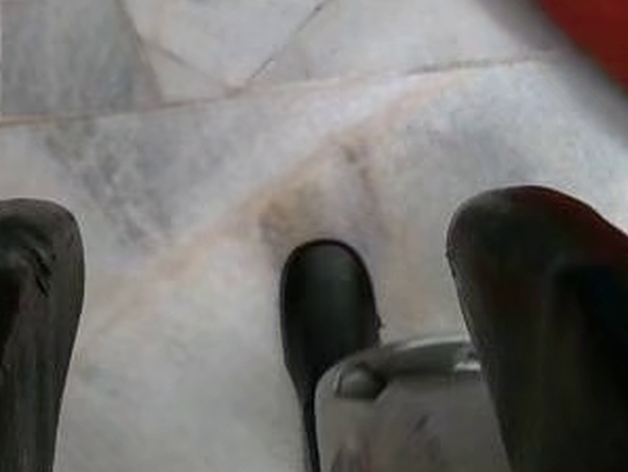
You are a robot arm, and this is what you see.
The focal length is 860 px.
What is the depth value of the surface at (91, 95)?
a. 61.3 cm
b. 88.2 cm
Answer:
a.
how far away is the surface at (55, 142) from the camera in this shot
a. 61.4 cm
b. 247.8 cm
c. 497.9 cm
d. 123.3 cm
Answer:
a.
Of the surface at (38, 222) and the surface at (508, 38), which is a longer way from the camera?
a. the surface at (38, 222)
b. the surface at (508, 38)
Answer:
b.
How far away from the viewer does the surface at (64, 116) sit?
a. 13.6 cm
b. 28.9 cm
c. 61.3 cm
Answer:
c.
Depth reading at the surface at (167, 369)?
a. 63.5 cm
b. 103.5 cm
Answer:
a.
